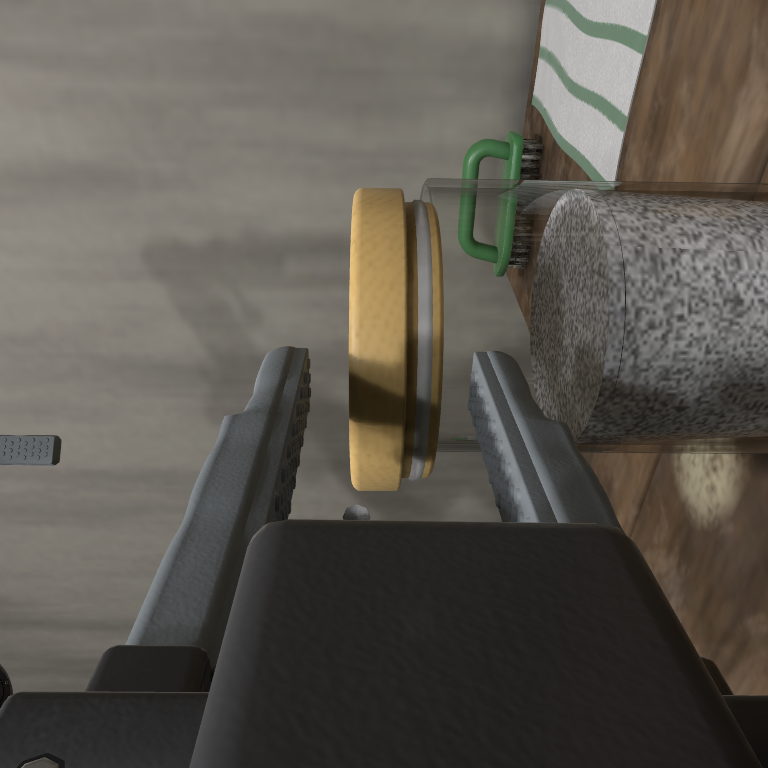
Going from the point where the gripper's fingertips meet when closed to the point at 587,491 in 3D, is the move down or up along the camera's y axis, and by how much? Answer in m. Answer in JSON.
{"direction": "down", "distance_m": 0.021}

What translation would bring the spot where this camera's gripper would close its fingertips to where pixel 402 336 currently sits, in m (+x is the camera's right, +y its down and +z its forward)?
(0.003, -0.011, -0.006)

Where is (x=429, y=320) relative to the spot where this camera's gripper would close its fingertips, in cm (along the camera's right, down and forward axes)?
(1.0, -1.5, -0.3)

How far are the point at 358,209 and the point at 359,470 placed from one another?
0.075 meters

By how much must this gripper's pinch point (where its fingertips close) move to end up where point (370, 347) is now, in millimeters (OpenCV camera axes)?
(-5, -8, -6)

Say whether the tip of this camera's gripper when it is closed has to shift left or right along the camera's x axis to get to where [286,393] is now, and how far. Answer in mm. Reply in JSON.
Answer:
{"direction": "left", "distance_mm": 24}

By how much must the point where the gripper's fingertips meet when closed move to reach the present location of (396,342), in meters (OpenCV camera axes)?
(0.002, -0.009, -0.006)

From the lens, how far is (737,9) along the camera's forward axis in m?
0.316

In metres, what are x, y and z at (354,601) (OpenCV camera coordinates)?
(-0.002, 0.015, 0.042)

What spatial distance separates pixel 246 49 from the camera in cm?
72.5

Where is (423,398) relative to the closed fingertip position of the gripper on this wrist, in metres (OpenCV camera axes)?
(0.009, 0.006, 0.001)

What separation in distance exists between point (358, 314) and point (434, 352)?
0.075ft

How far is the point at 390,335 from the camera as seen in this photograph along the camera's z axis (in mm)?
162

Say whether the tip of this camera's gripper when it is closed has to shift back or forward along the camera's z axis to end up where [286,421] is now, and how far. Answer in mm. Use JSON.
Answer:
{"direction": "back", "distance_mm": 40}

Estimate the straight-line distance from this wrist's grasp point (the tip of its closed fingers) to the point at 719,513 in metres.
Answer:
0.246

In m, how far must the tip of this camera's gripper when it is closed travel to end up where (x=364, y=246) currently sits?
0.036

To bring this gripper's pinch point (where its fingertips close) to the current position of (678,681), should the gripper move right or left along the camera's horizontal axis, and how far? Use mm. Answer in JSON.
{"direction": "right", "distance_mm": 16}

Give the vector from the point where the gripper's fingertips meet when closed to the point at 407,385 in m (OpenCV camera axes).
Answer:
(0.005, 0.002, 0.000)

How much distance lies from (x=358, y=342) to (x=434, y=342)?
0.021 m

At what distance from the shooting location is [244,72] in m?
0.739
